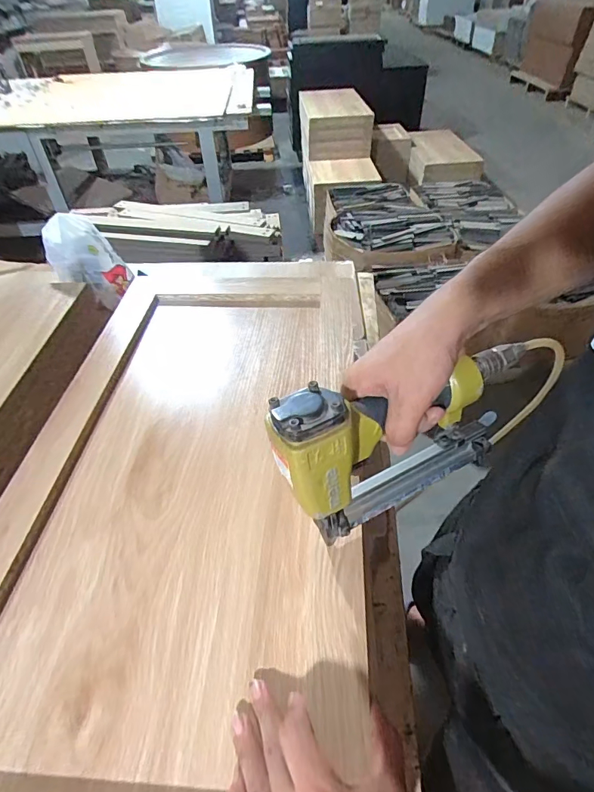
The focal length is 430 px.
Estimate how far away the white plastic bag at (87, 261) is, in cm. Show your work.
Edges: (47, 221), (120, 301)
True size ≈ 23.1 cm
Size in the image = √((120 − 47)² + (301 − 221)²) = 108 px
Depth = focal length × true size / size in the image = 430 × 23.1 / 108 = 92.0 cm
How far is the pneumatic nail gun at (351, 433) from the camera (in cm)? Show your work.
Edges: (286, 480), (523, 344)
True size ≈ 25.8 cm
Size in the image = √((523 − 286)² + (480 − 344)²) = 273 px
Depth = focal length × true size / size in the image = 430 × 25.8 / 273 = 40.6 cm
